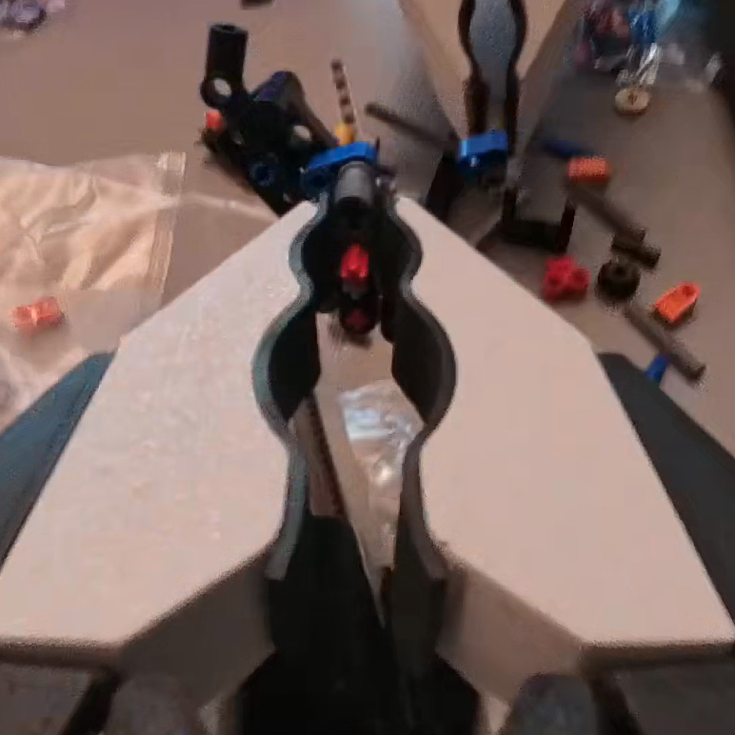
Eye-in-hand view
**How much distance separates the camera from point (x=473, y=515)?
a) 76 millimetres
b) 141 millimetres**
a)

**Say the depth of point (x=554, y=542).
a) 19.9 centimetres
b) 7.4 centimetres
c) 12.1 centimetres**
b)

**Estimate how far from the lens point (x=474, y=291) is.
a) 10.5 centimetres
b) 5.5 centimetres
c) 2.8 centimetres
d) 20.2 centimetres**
a)

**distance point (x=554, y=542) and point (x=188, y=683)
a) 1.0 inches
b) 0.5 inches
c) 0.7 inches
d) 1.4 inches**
d)

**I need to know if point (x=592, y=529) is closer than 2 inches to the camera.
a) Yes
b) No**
b)

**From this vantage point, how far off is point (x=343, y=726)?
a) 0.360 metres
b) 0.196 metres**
b)

